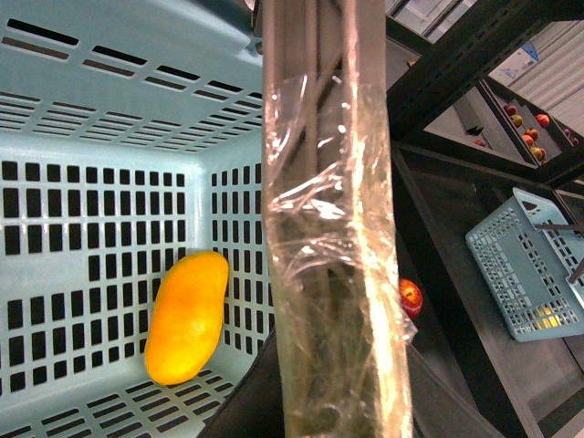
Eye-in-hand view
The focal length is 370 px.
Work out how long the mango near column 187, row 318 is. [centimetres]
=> 11.6 centimetres
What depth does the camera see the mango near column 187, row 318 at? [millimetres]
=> 301 millimetres
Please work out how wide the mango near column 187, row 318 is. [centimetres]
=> 6.1 centimetres
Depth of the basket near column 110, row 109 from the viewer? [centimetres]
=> 23.0 centimetres
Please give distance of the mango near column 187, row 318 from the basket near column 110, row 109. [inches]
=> 6.6 inches
